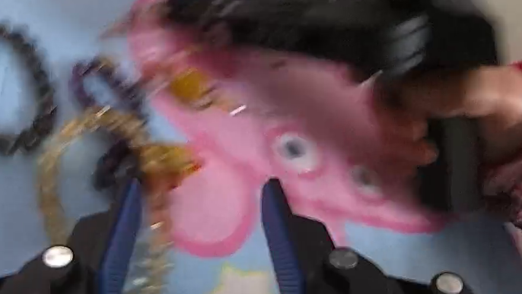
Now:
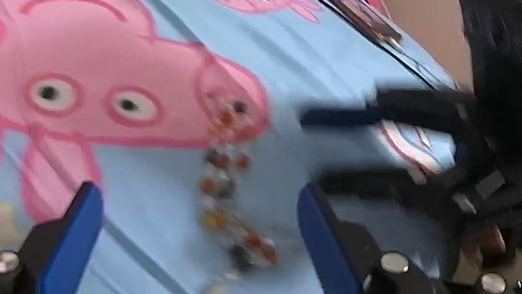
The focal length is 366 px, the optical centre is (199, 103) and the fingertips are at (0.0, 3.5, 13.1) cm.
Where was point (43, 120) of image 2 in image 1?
[292, 179]
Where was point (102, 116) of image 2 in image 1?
[345, 187]
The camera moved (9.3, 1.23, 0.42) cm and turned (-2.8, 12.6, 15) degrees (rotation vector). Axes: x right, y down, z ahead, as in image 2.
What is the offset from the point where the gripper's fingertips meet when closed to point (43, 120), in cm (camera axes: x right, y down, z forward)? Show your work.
Same point in image 1: (292, 179)
Lens distortion: too large to triangulate
Depth: about 17.3 cm
Right of the camera: about -7.9 cm
Down from the camera: about 0.9 cm
Offset = (right, down, depth) - fingertips = (-7.9, 0.9, 17.3) - (0.0, 3.5, 13.1) = (-7.9, -2.6, 4.2) cm
Would the fingertips close on that exact spot? no
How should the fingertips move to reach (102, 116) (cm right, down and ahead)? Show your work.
Same point in image 1: (345, 187)
Lens distortion: noticeable, but triangulation still works here
Corrected for the turn = (345, 187) rotated by (2.8, -12.6, -15) degrees = (271, 136)
Shift in x = 271 - 102 = 169 px
Pixels from centre = 271 - 199 = 72 px
Depth = (focal length * move right - pixels from centre * move ahead) / shift = (366 * 9.3 - 72 * 0.42) / 169 = (3403.8 - 30.24) / 169 = 3373.56 / 169 = 20.0 cm
Right of the camera = (x - centre x) * depth / focal length = (102 - 199) * 20.0 / 366 = -5.3 cm
Down from the camera = (y - centre y) * depth / focal length = (116 - 103) * 20.0 / 366 = 0.7 cm
Offset = (right, down, depth) - fingertips = (-5.3, 0.7, 20.0) - (0.0, 3.5, 13.1) = (-5.3, -2.8, 6.9) cm
Would the fingertips close on that exact spot? no
